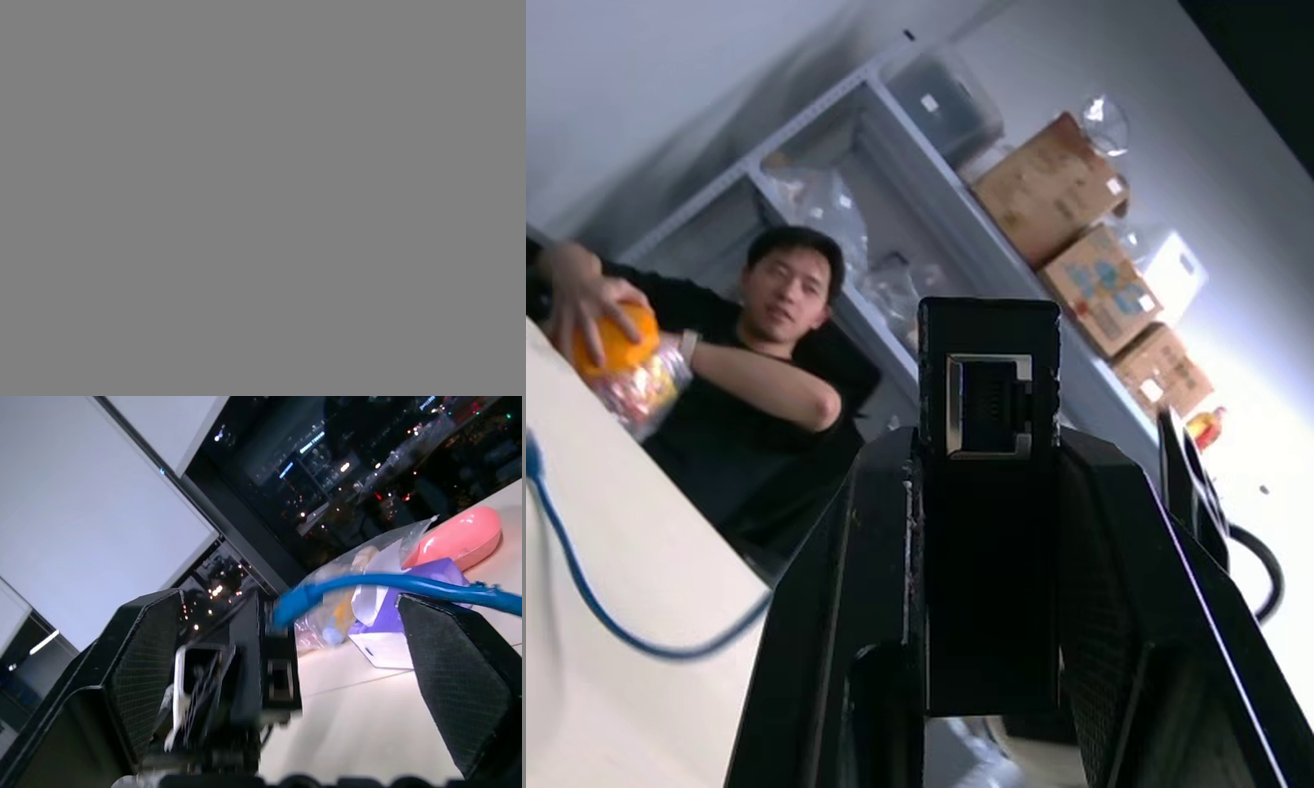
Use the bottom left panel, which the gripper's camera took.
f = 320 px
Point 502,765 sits 6 cm from the camera.
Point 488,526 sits 46 cm from the camera.
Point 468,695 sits 7 cm from the camera.
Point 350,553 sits 71 cm from the camera.
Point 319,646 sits 58 cm from the camera.
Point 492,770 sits 6 cm from the camera.
